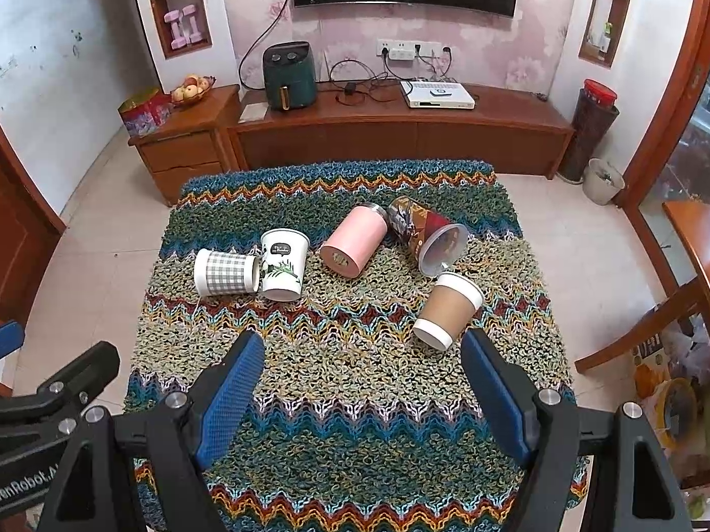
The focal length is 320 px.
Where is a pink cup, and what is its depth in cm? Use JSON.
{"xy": [354, 245], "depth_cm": 43.0}
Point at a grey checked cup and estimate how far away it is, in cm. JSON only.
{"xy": [226, 273], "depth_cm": 40.6}
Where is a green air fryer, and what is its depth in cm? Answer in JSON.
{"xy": [289, 76], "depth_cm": 118.2}
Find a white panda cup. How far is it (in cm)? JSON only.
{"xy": [283, 265], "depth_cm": 41.1}
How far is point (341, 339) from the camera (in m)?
0.403
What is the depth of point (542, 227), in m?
1.372
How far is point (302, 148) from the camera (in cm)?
141.1
